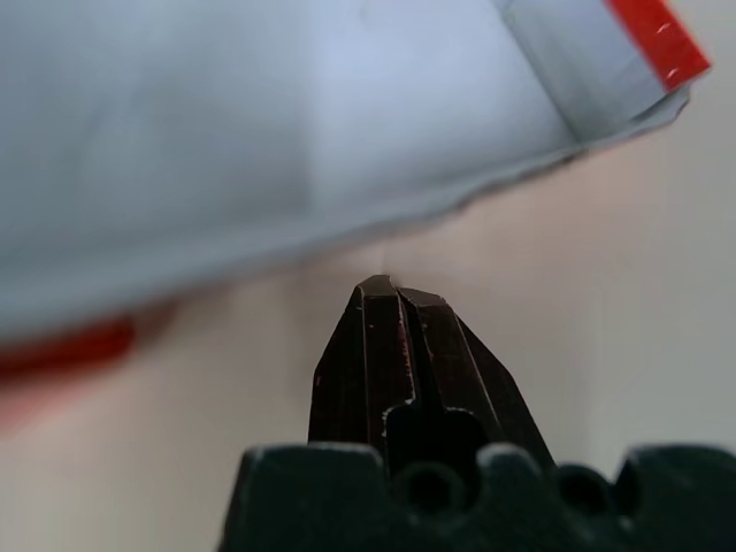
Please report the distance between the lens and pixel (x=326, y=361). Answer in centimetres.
That's 7.1 centimetres.
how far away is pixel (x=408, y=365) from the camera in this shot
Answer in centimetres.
The depth is 6.8 centimetres.
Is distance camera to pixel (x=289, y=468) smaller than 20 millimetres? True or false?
False.
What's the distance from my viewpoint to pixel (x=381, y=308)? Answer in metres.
That's 0.078 metres.
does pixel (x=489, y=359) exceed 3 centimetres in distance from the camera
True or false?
True.
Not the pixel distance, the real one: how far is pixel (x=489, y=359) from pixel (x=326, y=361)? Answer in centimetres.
2.6 centimetres
